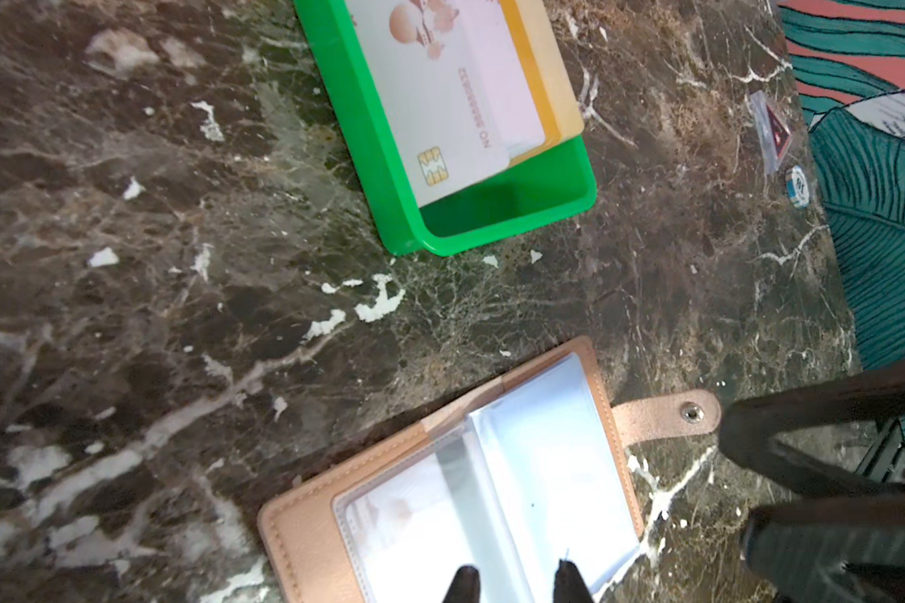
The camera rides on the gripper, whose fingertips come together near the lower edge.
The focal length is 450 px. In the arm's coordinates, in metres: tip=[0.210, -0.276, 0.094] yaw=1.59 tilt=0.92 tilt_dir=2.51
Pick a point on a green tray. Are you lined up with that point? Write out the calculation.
Green tray: at (510, 226)
Where the gripper would land if it went straight down: (369, 535)
Error right in the image: about 0.032 m
Error up in the image: about 0.099 m
Image right, in the arm's axes = (cos(yaw), sin(yaw)) = (cos(1.59), sin(1.59)) = (-0.019, 1.000)
Image up, in the arm's axes = (-sin(yaw), cos(yaw)) = (-1.000, -0.019)
Move = error right * image right + error up * image up = 0.032 * (-0.019, 1.000) + 0.099 * (-1.000, -0.019) = (-0.100, 0.030) m
Goal = tip + move = (0.210, -0.276) + (-0.100, 0.030) = (0.110, -0.246) m
Length of the move = sqrt((-0.100)^2 + 0.030^2) = 0.104 m
Lined up (within 0.02 m)? 0.104 >= 0.02, so no
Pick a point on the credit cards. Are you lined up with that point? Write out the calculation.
Credit cards: at (439, 80)
Where the gripper would land if it went straight down: (369, 535)
Error right in the image: about 0.004 m
Error up in the image: about 0.146 m
Image right, in the arm's axes = (cos(yaw), sin(yaw)) = (cos(1.59), sin(1.59)) = (-0.019, 1.000)
Image up, in the arm's axes = (-sin(yaw), cos(yaw)) = (-1.000, -0.019)
Move = error right * image right + error up * image up = 0.004 * (-0.019, 1.000) + 0.146 * (-1.000, -0.019) = (-0.146, 0.001) m
Goal = tip + move = (0.210, -0.276) + (-0.146, 0.001) = (0.064, -0.275) m
Length of the move = sqrt((-0.146)^2 + 0.001^2) = 0.146 m
Lined up (within 0.02 m)? 0.146 >= 0.02, so no
